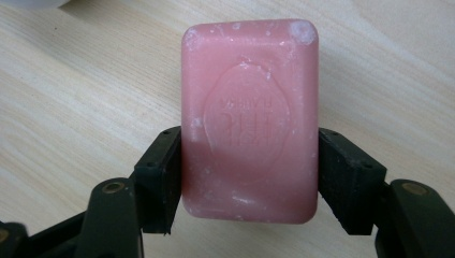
<question>Determine the physical width of the pink rectangular soap bar. Use mm.</question>
<answer>about 47 millimeters</answer>
<question>Give the depth of the pink rectangular soap bar relative to the camera. Use mm.</question>
<answer>about 78 millimeters</answer>
<question>Estimate the actual length of the pink rectangular soap bar. Use mm.</question>
<answer>about 69 millimeters</answer>
